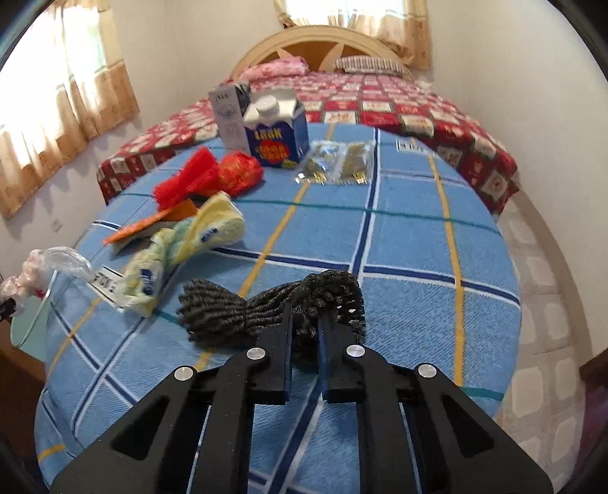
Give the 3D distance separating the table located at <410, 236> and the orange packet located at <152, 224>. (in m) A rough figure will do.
0.27 metres.
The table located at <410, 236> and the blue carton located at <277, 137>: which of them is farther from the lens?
The blue carton.
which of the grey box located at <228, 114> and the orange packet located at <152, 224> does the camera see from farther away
The grey box.
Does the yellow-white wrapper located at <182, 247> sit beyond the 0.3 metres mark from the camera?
Nope.
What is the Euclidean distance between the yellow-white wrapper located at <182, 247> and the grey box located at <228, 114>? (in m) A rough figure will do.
0.23 metres.
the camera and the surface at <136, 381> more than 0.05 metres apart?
Yep.
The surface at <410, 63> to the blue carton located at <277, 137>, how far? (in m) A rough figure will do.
2.36 metres.
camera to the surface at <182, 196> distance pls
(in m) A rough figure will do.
0.26 metres.
